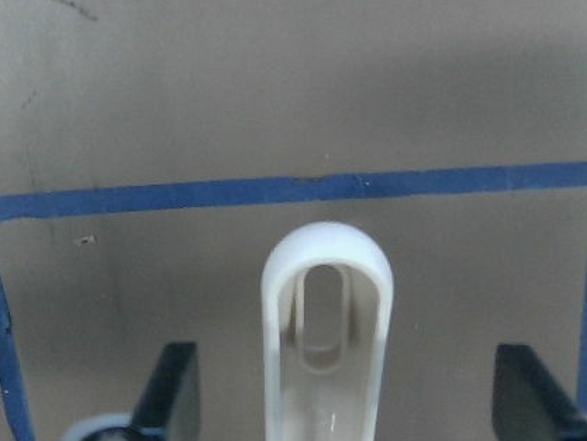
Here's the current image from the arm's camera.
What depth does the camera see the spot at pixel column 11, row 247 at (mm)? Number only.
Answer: 246
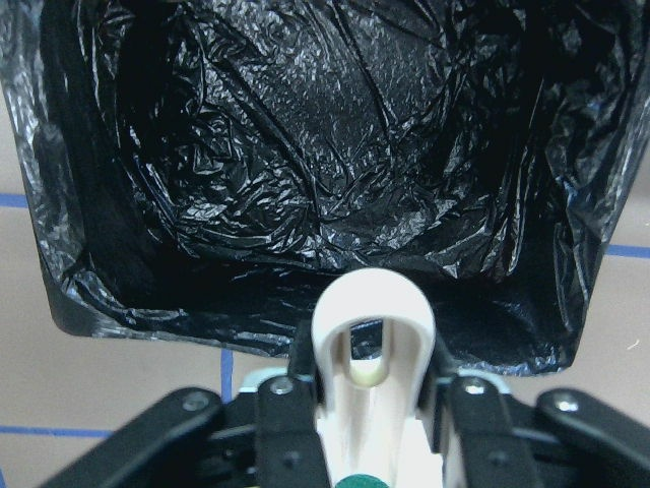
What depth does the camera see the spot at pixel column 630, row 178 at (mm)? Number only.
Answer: 277
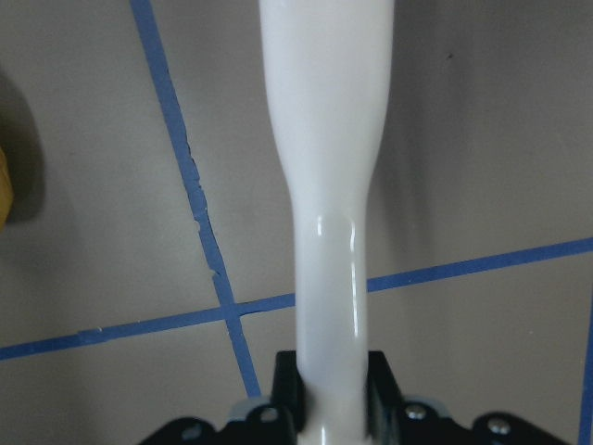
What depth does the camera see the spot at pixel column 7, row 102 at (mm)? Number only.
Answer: 228
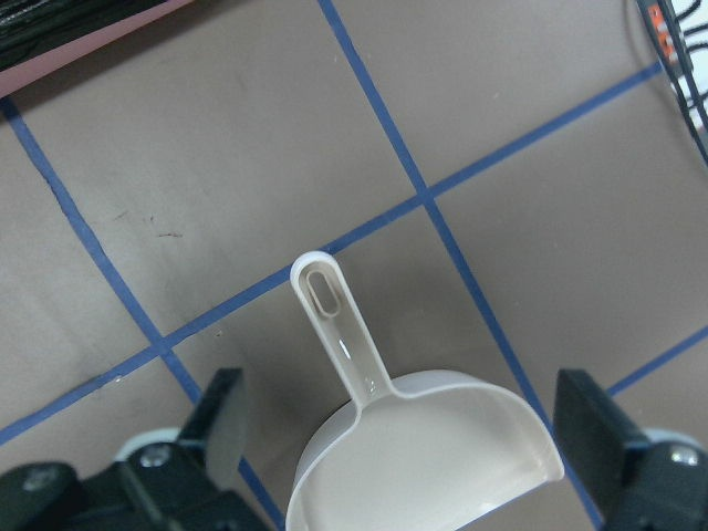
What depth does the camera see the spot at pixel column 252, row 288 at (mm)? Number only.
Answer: 390
